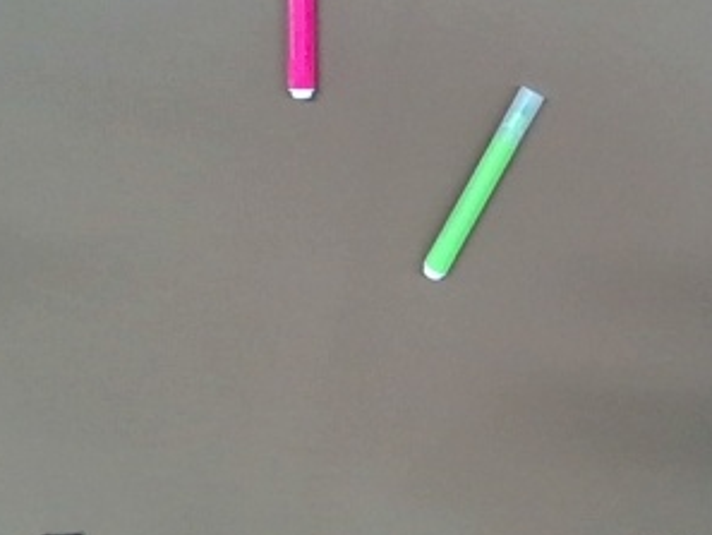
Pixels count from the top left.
Between the spot at column 557, row 322 and the spot at column 463, row 207, how far is it?
(1) 5 centimeters (2) 1 centimeter (3) 3 centimeters (4) 10 centimeters

4

Under 30 centimeters from the camera, the spot at column 262, row 320?
(1) No (2) Yes

1

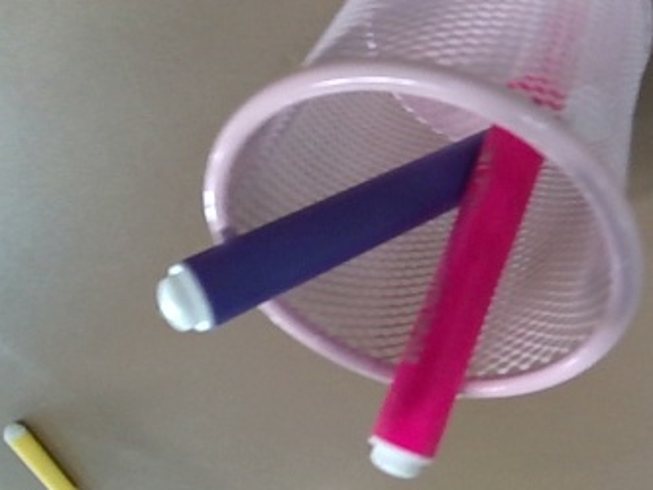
Between the spot at column 514, row 333 and the spot at column 205, row 115, how far is it?
(1) 11 centimeters (2) 5 centimeters (3) 7 centimeters (4) 15 centimeters

4

Under 30 centimeters from the camera, the spot at column 341, row 463?
(1) No (2) Yes

1

